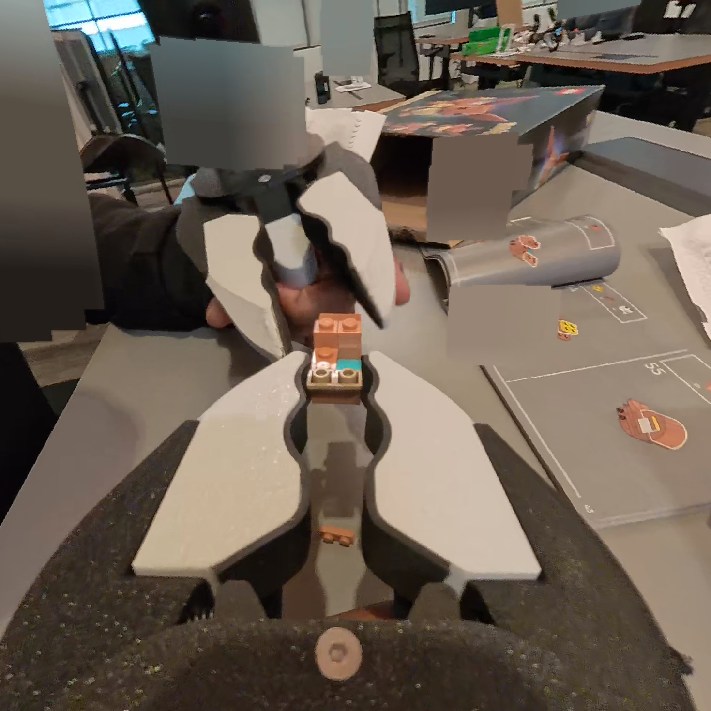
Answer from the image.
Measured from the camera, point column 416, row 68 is 369.7 centimetres away.
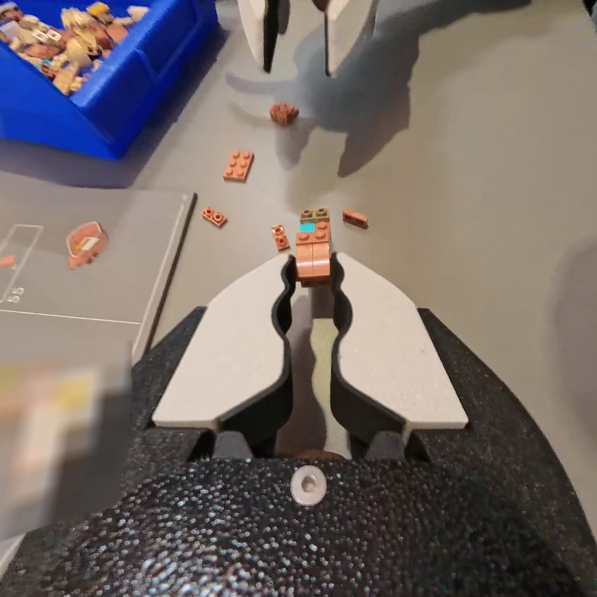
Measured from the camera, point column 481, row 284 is 16.2 centimetres away.
